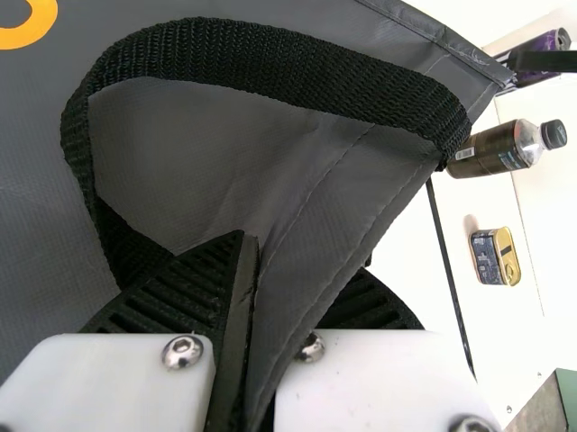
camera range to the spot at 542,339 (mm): 704
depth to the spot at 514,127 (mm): 514
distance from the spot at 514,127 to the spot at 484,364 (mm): 385
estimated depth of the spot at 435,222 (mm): 559
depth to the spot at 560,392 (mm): 2341
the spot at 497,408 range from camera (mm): 579
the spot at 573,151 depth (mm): 653
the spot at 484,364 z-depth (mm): 578
